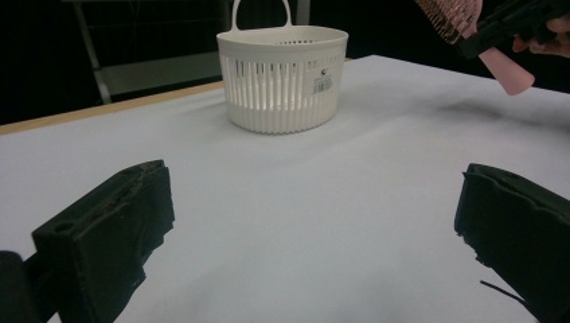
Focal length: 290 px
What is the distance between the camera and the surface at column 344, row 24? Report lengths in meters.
1.405 meters
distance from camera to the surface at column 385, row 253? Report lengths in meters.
0.197 meters
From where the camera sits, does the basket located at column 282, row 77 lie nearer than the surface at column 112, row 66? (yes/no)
yes
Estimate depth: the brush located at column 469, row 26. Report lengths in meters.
0.329 meters
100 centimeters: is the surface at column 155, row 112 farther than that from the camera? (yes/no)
no
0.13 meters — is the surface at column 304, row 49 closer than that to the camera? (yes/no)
no
